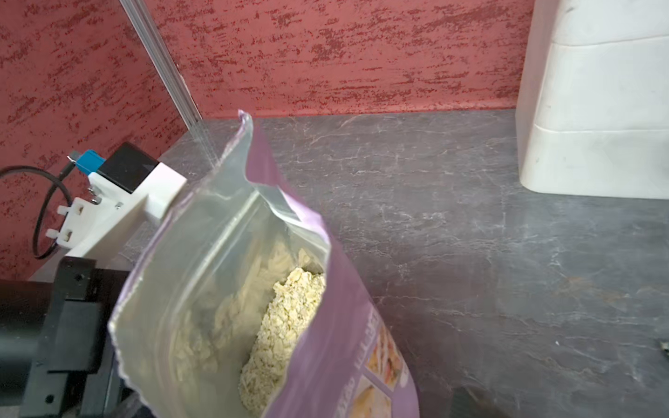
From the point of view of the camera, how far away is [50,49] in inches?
21.52

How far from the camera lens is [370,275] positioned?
36.0cm

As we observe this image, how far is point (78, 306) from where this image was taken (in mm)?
121

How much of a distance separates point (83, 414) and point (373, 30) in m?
0.594

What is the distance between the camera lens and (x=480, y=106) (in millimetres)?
562

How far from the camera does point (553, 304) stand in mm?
303

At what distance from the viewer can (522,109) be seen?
45.4cm

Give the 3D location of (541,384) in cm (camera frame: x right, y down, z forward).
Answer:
(16.0, 13.0, 25.9)

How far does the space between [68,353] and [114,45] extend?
76.1cm

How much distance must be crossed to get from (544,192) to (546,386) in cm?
21.5

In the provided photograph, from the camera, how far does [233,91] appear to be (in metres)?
0.748

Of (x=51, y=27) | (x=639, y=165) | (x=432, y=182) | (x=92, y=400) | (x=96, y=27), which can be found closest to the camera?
(x=92, y=400)

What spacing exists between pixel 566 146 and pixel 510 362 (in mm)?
217

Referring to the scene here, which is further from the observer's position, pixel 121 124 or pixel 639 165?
pixel 121 124

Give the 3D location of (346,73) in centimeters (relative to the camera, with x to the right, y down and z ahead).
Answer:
(1.8, -24.0, 62.3)

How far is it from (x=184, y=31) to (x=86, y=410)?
76.8 centimetres

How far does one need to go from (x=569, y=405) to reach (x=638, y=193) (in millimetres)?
235

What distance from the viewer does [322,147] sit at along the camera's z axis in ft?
1.890

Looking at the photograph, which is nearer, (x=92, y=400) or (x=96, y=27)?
(x=92, y=400)

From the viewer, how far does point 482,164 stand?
45.5cm

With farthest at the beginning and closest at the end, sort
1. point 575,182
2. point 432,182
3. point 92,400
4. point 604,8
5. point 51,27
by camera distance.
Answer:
point 51,27
point 432,182
point 575,182
point 604,8
point 92,400

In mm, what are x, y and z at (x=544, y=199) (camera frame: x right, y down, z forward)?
(236, -8, 391)
